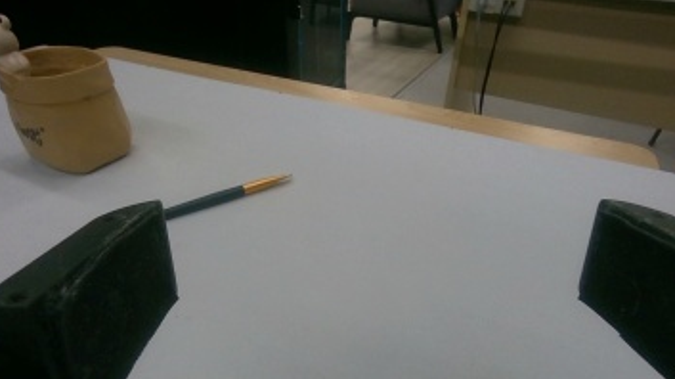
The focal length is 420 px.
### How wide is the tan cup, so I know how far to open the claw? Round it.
Approximately 3 inches.

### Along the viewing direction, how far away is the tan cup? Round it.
Approximately 12 inches.

